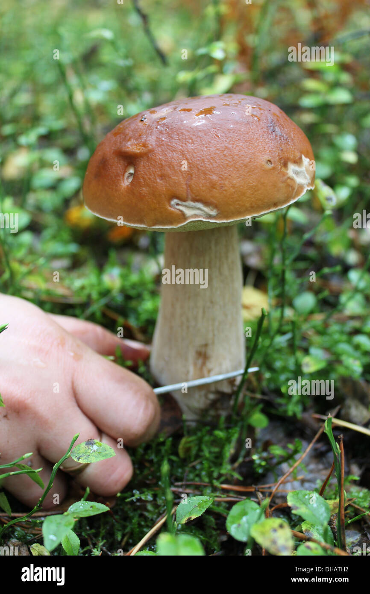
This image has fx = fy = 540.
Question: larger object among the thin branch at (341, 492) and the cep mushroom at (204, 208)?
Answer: The cep mushroom

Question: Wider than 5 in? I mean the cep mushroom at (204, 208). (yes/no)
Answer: No

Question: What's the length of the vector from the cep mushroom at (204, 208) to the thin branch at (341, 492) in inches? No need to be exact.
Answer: About 4 in

